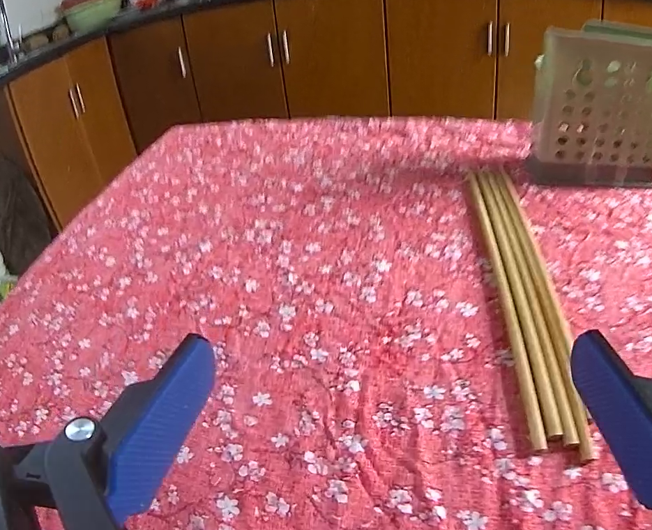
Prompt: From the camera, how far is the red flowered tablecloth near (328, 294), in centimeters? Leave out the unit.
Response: 28.0

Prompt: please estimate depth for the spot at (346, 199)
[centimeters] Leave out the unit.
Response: 36.6

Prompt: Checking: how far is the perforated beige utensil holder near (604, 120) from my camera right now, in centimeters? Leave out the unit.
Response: 28.6

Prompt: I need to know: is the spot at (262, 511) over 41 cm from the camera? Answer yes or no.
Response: No.

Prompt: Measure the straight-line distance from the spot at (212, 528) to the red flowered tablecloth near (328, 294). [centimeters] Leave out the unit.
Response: 16.3

